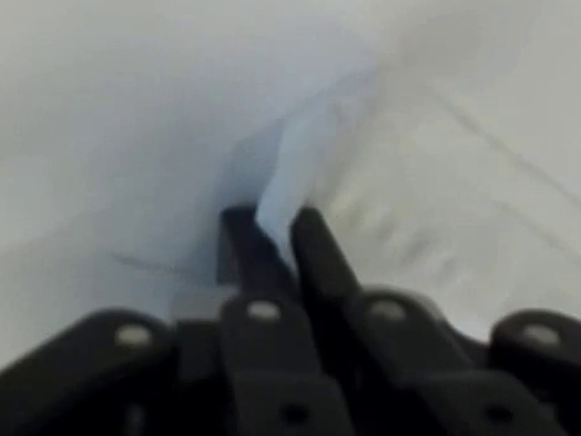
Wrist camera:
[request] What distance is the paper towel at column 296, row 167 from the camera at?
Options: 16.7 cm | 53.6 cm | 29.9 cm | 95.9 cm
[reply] 16.7 cm
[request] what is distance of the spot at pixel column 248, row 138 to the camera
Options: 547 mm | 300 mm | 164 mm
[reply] 164 mm
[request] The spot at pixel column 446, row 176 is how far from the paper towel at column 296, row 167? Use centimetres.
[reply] 2.8 cm
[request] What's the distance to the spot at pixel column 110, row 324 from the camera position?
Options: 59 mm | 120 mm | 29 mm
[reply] 120 mm
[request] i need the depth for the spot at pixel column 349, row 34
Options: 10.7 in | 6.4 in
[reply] 6.4 in
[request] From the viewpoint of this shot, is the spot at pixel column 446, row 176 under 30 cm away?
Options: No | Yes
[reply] Yes
